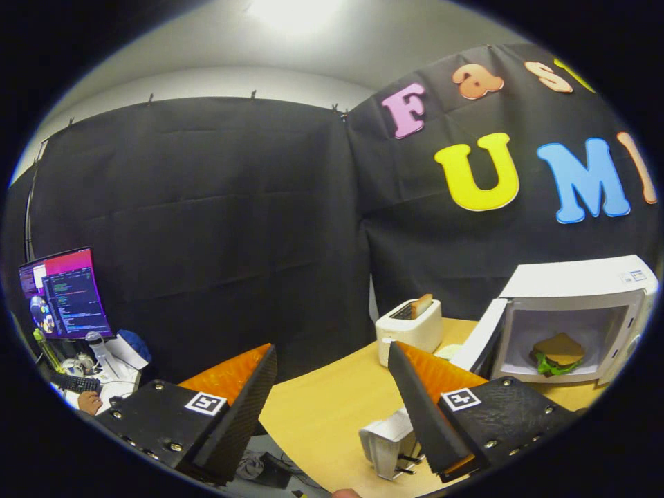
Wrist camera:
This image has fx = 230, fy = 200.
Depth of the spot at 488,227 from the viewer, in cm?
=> It's about 63.7 cm away.
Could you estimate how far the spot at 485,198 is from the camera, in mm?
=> Roughly 631 mm from the viewpoint.
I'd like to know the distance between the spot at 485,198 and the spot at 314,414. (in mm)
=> Best guess: 870 mm.
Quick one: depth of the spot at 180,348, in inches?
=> I'd say 23.8 in.
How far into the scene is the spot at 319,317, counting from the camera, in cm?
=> 89.4 cm or so.
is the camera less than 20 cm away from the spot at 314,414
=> nope
